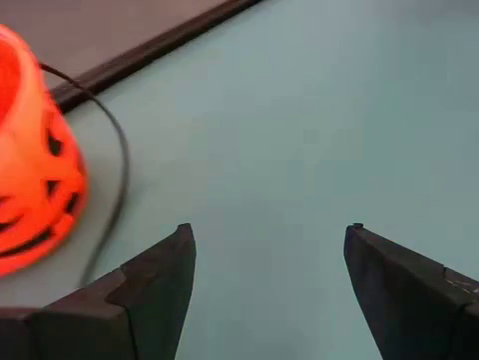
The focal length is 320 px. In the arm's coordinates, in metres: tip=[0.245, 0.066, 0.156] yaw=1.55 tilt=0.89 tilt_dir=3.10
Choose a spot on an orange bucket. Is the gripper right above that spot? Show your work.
Orange bucket: at (3, 174)
Where the gripper would land: (251, 318)
Error right in the picture ≈ -0.143 m
Error up in the picture ≈ 0.058 m
Picture right, in the arm's axes = (cos(yaw), sin(yaw)) = (cos(1.55), sin(1.55)) = (0.021, 1.000)
Picture up, in the arm's axes = (-sin(yaw), cos(yaw)) = (-1.000, 0.021)
Move = error right * picture right + error up * picture up = -0.143 * (0.021, 1.000) + 0.058 * (-1.000, 0.021) = (-0.061, -0.142) m
Target = tip + move = (0.245, 0.066) + (-0.061, -0.142) = (0.184, -0.076) m
Distance to move = sqrt((-0.061)^2 + (-0.142)^2) = 0.155 m
Lined up (within 0.02 m)? 0.155 >= 0.02, so no
